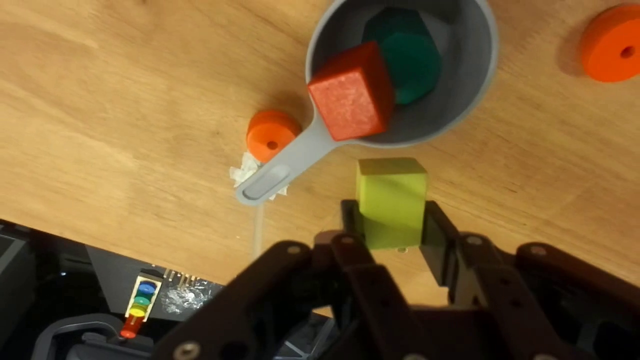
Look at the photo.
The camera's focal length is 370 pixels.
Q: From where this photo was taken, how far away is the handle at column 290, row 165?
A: The handle at column 290, row 165 sits about 0.209 m away.
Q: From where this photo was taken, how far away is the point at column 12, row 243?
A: The point at column 12, row 243 sits about 1.235 m away.
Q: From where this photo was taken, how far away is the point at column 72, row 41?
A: The point at column 72, row 41 sits about 0.224 m away.
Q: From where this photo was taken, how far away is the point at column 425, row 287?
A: The point at column 425, row 287 sits about 0.391 m away.
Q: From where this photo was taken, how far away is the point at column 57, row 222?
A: The point at column 57, row 222 sits about 0.341 m away.
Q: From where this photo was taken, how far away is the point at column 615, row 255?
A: The point at column 615, row 255 sits about 0.344 m away.
